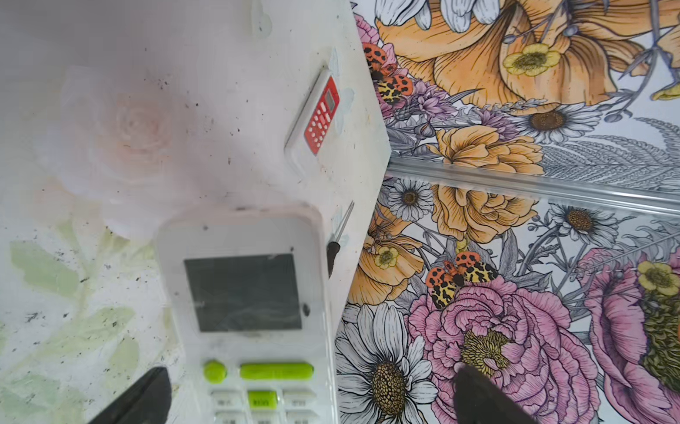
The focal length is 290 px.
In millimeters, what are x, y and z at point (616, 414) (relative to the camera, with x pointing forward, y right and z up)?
(578, 504, -350)

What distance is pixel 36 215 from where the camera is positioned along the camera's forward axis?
0.507 ft

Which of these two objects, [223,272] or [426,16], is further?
[426,16]

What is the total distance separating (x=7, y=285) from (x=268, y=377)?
0.552ft

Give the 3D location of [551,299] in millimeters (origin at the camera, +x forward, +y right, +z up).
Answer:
(664, 448, -176)

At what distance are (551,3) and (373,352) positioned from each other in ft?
2.250

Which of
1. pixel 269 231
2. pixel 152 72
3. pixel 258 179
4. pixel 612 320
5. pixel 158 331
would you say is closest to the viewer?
pixel 269 231

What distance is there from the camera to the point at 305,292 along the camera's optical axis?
93 mm

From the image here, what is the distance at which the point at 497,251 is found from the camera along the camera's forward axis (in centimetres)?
72.6

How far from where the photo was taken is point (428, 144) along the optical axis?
0.737 metres

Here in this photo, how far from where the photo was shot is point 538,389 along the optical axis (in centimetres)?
62.2

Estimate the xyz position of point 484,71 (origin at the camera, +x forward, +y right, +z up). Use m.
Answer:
(0.494, 0.227, 0.209)

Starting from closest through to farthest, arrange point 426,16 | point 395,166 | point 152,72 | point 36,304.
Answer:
point 36,304, point 152,72, point 426,16, point 395,166

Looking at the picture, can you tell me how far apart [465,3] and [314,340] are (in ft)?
1.501

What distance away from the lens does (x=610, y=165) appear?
0.616 meters

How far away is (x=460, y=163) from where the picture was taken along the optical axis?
2.527ft

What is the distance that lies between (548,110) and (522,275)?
0.340 m

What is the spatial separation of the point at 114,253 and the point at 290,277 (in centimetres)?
18.2

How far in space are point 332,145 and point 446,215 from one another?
43.8cm

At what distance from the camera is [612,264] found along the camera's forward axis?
0.653 meters

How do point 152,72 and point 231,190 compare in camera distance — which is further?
point 231,190

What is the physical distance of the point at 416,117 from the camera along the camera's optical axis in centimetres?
65.6
